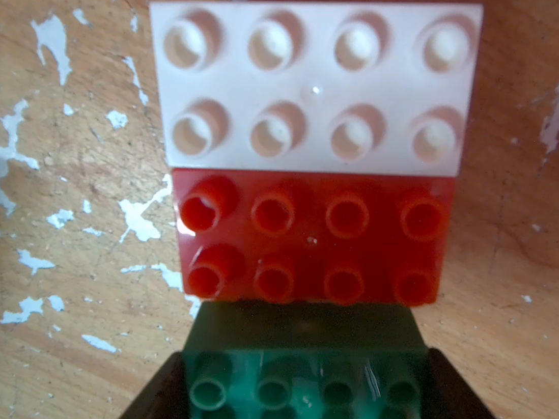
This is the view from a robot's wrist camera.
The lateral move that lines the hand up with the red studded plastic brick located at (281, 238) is 0.7 centimetres left.
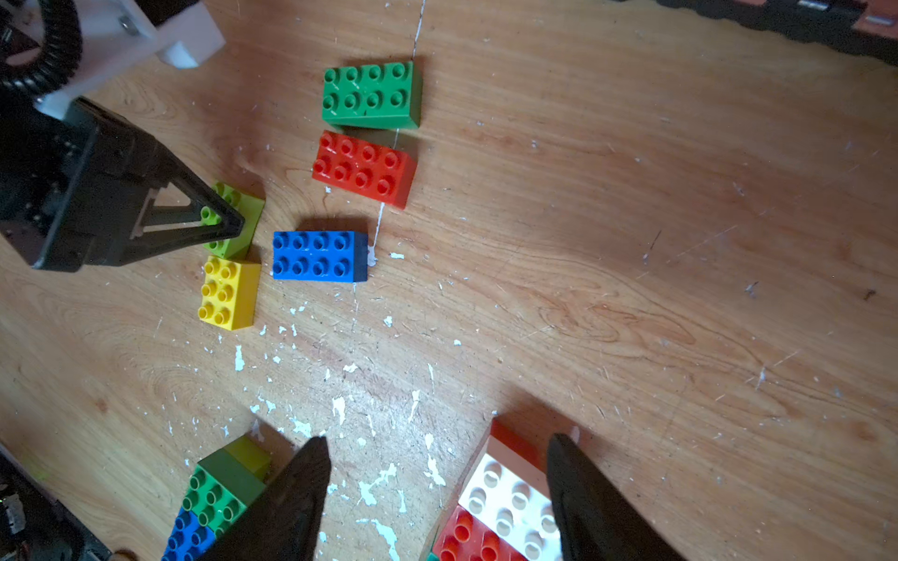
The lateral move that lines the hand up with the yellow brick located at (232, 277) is 16.0 centimetres left.
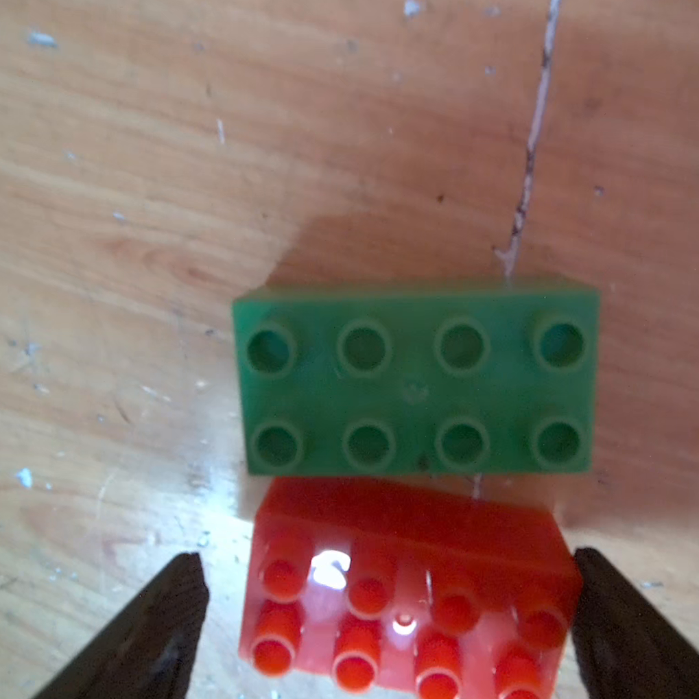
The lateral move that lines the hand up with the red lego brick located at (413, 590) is 0.4 centimetres right.
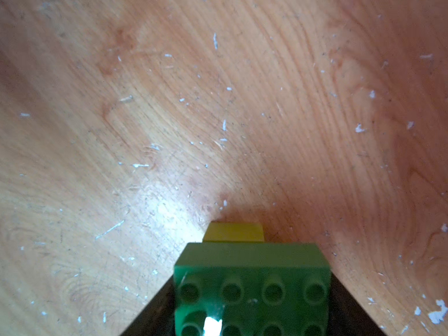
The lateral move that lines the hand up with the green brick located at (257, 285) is 0.1 centimetres right.
